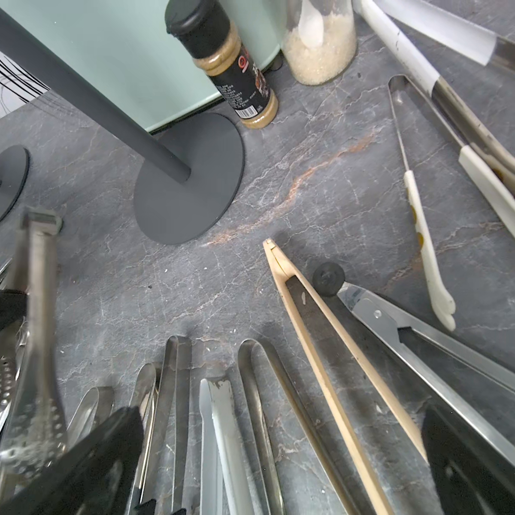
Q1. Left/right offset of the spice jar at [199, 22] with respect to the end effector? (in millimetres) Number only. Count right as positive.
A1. -55

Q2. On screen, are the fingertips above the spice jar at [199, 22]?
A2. no

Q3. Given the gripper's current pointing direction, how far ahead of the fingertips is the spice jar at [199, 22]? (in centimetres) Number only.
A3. 16.9

